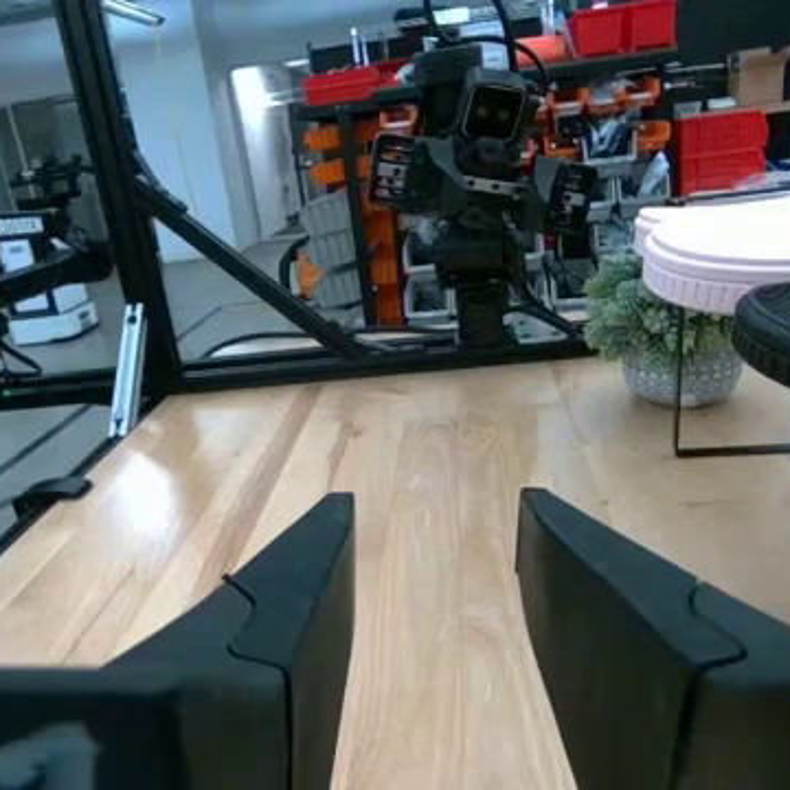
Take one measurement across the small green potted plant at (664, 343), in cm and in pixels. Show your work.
True size: about 13.8 cm
Edge pixels: (586, 288), (731, 391)
Size in the image = sqrt((731 - 586)^2 + (391 - 288)^2) = 178 px
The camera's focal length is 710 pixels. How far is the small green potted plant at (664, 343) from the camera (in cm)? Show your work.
Depth = focal length * true size / size in the image = 710 * 13.8 / 178 = 55.0 cm
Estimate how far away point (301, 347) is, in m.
0.824
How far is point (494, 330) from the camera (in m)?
0.743
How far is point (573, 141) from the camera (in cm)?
208.7
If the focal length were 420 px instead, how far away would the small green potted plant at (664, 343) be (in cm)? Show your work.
Depth = focal length * true size / size in the image = 420 * 13.8 / 178 = 32.6 cm
